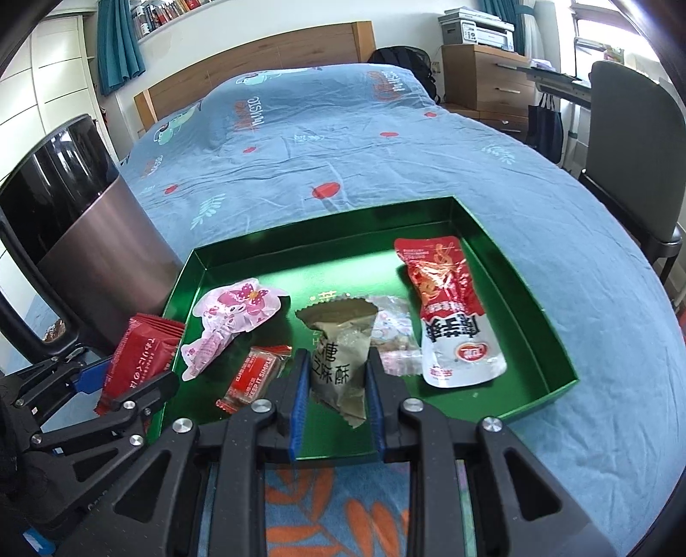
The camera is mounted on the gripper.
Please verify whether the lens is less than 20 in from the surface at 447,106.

no

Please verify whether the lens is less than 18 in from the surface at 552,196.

yes

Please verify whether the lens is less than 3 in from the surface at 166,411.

no

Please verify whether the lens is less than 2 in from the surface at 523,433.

no

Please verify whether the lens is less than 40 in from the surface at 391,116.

yes

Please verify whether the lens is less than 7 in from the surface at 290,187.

no

